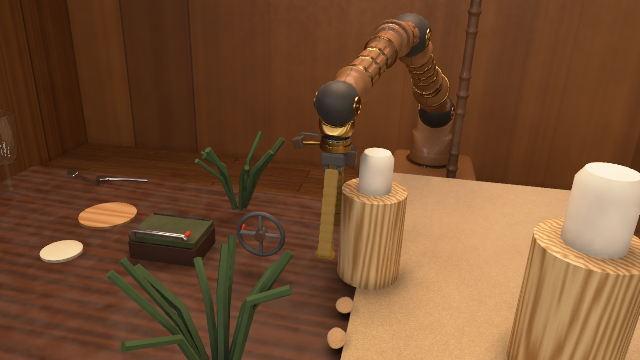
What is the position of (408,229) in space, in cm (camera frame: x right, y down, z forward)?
(25.4, 14.2, 145.9)

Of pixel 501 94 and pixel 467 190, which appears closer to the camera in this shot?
pixel 467 190

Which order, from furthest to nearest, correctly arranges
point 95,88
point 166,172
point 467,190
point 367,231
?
point 95,88 > point 166,172 > point 467,190 > point 367,231

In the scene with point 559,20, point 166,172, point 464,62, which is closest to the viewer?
point 464,62

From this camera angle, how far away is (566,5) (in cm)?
332.6

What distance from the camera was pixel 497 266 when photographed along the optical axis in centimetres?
129.2

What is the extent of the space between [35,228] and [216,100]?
107.72 inches

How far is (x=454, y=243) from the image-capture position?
1393 mm

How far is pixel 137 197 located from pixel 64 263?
0.396 meters

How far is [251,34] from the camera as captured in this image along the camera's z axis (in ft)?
12.436

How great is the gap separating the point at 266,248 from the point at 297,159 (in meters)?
2.766

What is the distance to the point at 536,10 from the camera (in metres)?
3.370

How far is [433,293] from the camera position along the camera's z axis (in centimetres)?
117.5

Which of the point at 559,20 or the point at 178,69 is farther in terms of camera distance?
the point at 178,69

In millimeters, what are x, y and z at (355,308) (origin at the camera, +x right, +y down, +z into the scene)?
(78, 282, 1113)

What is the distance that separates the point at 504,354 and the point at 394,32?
797 millimetres

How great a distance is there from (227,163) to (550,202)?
2831 millimetres

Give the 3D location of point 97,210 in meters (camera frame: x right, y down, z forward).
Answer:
(-0.663, 0.091, 1.513)

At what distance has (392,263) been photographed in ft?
3.848

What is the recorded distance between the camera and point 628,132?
11.646ft

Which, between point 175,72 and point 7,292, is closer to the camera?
point 7,292

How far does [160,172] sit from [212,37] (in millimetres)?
1097

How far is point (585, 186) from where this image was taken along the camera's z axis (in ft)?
2.635
